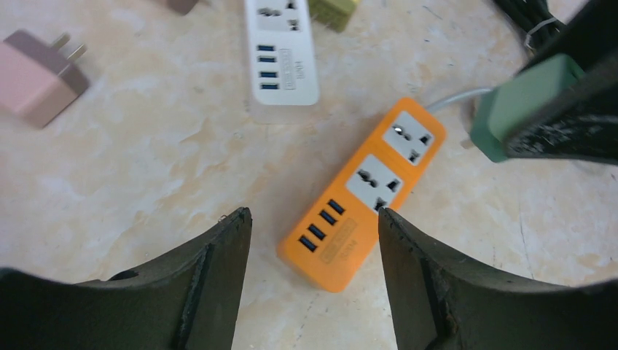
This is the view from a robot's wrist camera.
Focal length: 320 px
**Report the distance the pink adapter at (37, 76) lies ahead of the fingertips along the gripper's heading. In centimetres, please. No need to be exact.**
Approx. 8 centimetres.

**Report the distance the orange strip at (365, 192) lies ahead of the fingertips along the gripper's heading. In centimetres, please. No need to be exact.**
Approx. 5 centimetres.

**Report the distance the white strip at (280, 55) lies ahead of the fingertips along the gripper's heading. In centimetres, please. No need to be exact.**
Approx. 13 centimetres.

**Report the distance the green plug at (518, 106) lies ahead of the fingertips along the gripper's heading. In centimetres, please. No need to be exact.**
Approx. 4 centimetres.

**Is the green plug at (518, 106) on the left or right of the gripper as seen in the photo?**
Right, that's it.

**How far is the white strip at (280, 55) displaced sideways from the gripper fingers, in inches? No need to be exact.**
Should be 1 inch to the left.

